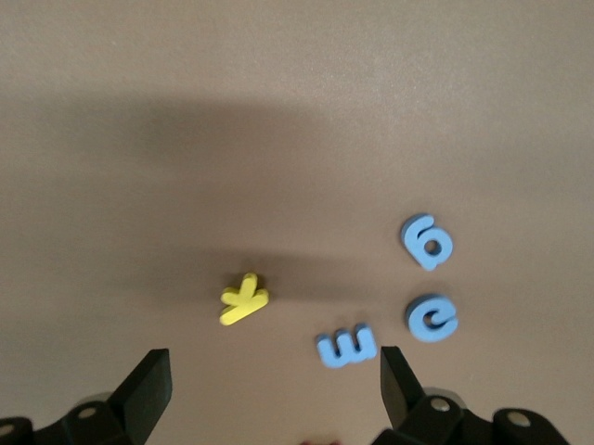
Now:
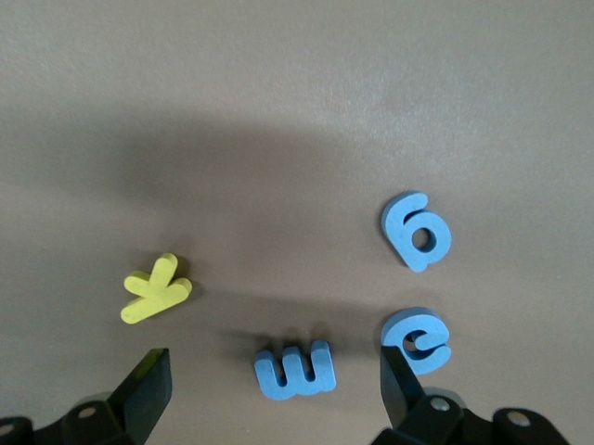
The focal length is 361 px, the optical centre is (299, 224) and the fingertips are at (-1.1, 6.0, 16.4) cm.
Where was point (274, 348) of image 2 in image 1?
[329, 332]
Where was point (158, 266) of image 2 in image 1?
[244, 284]
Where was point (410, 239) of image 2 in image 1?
[423, 248]
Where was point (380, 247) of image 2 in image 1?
[401, 254]
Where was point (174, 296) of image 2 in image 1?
[257, 303]
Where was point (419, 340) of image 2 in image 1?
[434, 317]
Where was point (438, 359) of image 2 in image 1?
[448, 329]
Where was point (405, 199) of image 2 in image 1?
[417, 221]
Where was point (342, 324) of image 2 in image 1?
[377, 310]
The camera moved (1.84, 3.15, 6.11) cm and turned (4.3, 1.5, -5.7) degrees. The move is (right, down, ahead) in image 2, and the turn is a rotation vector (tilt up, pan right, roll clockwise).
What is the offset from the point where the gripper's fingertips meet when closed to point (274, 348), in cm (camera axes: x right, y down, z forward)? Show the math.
In image 1: (329, 332)
Lens distortion: small
Corrected for the turn = (329, 332) rotated by (-4.3, -1.5, 5.7) degrees = (308, 364)
Shift in x = 308 - 274 = 34 px
Pixels from centre = 308 - 299 = 9 px
Depth = (focal length * move right - pixels from centre * move ahead) / shift = (361 * 1.84 - 9 * 6.11) / 34 = (664.24 - 54.99) / 34 = 609.25 / 34 = 17.9 cm
Right of the camera = (x - centre x) * depth / focal length = (274 - 299) * 17.9 / 361 = -1.2 cm
Down from the camera = (y - centre y) * depth / focal length = (348 - 224) * 17.9 / 361 = 6.1 cm
Offset = (right, down, depth) - fingertips = (-1.2, 6.1, 17.9) - (-1.1, 6.0, 16.4) = (-0.1, 0.1, 1.5) cm
Between the fingers? maybe
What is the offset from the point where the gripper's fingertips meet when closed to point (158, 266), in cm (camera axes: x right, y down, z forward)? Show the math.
In image 1: (244, 284)
Lens distortion: small
Corrected for the turn = (244, 284) rotated by (-4.3, -1.5, 5.7) degrees = (226, 306)
Shift in x = 226 - 158 = 68 px
Pixels from centre = 226 - 299 = -73 px
Depth = (focal length * move right - pixels from centre * move ahead) / shift = (361 * 1.84 - (-73) * 6.11) / 68 = (664.24 - (-446.03)) / 68 = 1110.27 / 68 = 16.3 cm
Right of the camera = (x - centre x) * depth / focal length = (158 - 299) * 16.3 / 361 = -6.4 cm
Down from the camera = (y - centre y) * depth / focal length = (266 - 224) * 16.3 / 361 = 1.9 cm
Offset = (right, down, depth) - fingertips = (-6.4, 1.9, 16.3) - (-1.1, 6.0, 16.4) = (-5.3, -4.1, -0.1) cm
Between the fingers? no
